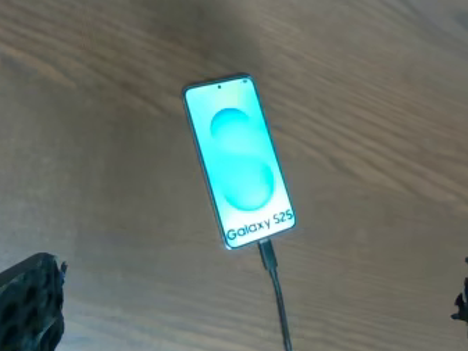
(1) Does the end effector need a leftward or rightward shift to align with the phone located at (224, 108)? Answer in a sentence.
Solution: To center on the phone, the arm must translate left.
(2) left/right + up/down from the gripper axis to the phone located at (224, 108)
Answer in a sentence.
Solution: Aligning the claw with the phone located at (224, 108) in the gripper's own frame takes 1.4in left and 3.8in down.
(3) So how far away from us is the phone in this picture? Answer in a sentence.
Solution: The range from the camera to the phone is 16.0in.
